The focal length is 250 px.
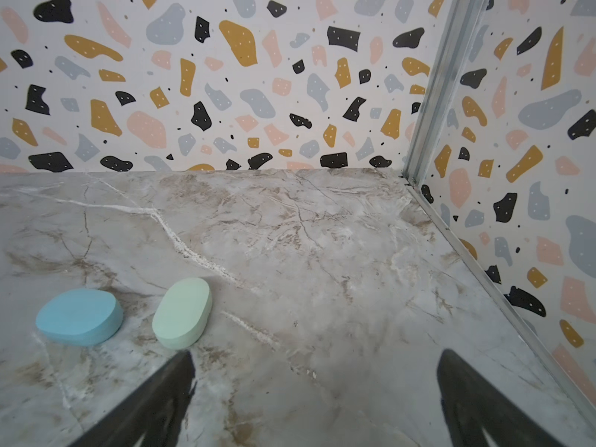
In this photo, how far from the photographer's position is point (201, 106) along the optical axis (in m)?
0.430

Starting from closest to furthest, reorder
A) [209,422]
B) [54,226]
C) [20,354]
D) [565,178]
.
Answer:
[209,422], [20,354], [565,178], [54,226]

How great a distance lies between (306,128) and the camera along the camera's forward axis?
1.522 ft

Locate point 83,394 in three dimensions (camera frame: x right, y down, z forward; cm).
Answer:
(-16.3, 12.3, 20.5)

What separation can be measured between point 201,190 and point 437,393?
0.393m

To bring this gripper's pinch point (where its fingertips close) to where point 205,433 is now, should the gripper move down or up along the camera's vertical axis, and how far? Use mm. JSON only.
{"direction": "down", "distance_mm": 91}

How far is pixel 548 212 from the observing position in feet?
0.905

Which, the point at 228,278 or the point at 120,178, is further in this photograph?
the point at 120,178

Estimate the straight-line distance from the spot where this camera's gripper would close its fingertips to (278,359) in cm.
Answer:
14.4

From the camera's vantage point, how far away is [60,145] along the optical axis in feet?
1.472

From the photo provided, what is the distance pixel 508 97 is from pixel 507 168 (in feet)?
0.296

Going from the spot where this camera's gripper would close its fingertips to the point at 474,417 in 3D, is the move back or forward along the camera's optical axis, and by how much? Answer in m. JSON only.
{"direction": "back", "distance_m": 0.024}

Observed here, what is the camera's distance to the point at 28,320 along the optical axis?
25.1 centimetres

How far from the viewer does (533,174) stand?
29.1 cm

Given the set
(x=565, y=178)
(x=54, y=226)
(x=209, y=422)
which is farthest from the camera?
(x=54, y=226)

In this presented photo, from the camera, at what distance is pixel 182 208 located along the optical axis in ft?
1.250

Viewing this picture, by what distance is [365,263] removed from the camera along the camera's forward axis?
1.003 feet

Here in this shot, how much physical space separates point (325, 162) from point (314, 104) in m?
0.108

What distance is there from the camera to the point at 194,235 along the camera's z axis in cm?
33.8

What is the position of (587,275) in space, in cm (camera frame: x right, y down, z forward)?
(30.7, 5.2, 24.1)

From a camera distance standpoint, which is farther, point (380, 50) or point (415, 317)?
point (380, 50)

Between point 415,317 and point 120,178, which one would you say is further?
point 120,178

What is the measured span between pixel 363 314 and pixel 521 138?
0.300 metres

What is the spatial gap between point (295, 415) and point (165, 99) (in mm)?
449

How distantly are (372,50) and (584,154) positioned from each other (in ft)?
1.011

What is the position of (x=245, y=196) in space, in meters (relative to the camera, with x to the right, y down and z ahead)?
(-0.083, -0.041, 0.409)

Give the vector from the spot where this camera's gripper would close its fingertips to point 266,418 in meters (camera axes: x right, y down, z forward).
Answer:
(-0.029, 0.088, 0.096)
